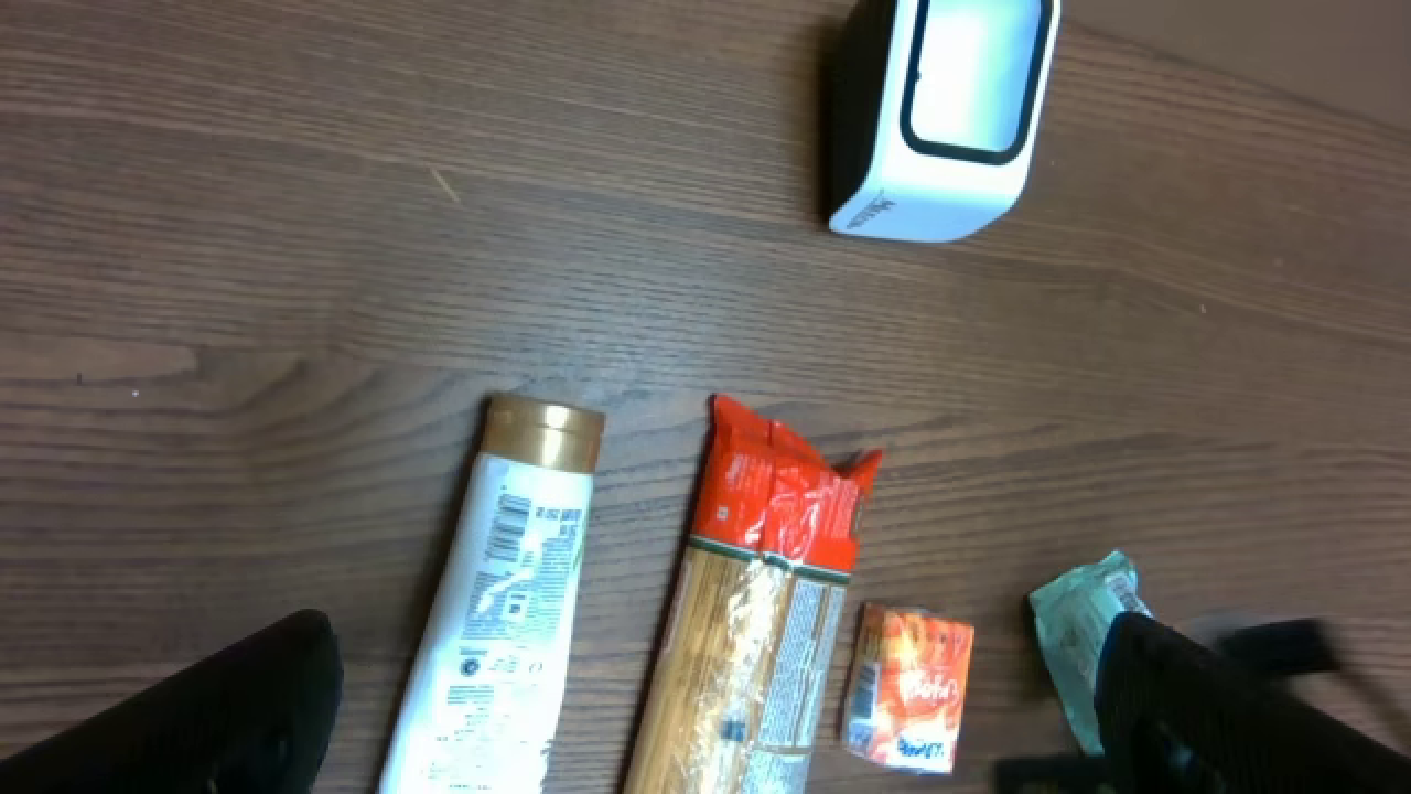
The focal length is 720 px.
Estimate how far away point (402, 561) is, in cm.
30.7
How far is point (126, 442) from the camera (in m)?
0.28
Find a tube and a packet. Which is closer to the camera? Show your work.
Tube: at (477, 717), depth: about 28.5 cm
Packet: at (905, 704), depth: about 35.0 cm
Compare the depths: 28.5 < 35.0
Closer to the camera: tube
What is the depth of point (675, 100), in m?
0.36
